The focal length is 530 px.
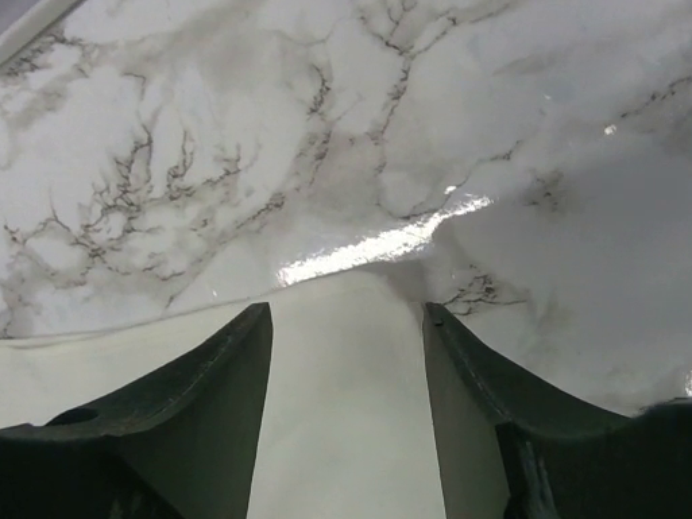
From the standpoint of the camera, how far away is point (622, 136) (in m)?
0.162

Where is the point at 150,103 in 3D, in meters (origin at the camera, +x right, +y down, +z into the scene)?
(-0.095, -0.076, 0.257)

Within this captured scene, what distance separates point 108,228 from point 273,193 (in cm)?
11.4

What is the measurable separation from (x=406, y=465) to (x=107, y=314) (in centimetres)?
19.0

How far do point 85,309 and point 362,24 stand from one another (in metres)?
0.231

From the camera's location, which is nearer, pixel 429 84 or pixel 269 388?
pixel 429 84

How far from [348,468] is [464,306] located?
99 millimetres

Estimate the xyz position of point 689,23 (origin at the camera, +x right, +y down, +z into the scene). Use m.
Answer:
(0.100, -0.069, 0.147)

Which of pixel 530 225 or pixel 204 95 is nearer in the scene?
pixel 530 225

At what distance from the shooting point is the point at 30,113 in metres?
0.304

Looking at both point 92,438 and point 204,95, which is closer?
point 92,438

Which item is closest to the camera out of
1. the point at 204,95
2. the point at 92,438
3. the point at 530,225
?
the point at 92,438

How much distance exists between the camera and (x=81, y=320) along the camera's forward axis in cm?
32.1

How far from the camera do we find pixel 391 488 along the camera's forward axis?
0.234 metres

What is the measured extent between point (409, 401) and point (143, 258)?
15.8cm

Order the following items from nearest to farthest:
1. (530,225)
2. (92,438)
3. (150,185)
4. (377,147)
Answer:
(92,438)
(530,225)
(377,147)
(150,185)

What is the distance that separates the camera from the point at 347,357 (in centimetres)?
23.1

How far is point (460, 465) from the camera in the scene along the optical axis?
3.62 inches

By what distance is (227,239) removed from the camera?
0.251m

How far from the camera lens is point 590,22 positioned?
159 mm

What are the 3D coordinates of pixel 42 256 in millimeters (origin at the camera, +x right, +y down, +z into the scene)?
(-184, -2, 327)

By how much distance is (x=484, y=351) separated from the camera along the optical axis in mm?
104

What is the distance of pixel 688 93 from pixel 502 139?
2.23 inches
